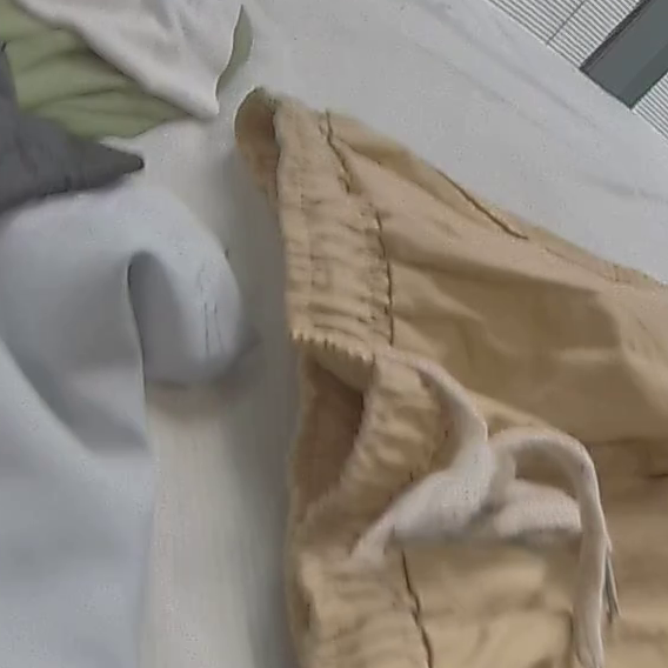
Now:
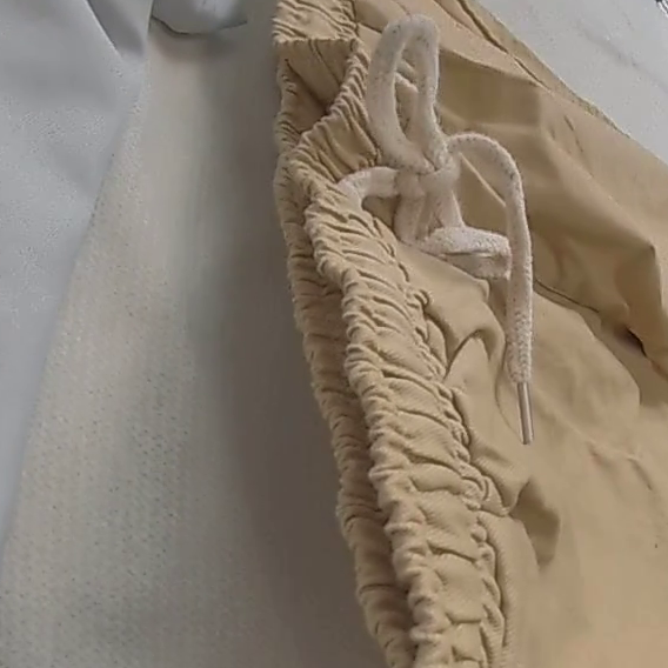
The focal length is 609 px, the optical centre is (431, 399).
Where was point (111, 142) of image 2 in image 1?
[137, 597]
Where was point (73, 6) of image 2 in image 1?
[39, 442]
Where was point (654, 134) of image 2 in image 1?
out of view
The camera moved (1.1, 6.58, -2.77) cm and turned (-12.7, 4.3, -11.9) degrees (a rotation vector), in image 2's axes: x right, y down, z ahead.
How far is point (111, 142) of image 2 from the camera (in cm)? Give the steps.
In image 1: (137, 597)
Lens distortion: too large to triangulate
Depth ≈ 13.6 cm
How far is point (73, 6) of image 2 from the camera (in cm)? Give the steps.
In image 1: (39, 442)
Lens distortion: too large to triangulate
Depth ≈ 11.9 cm
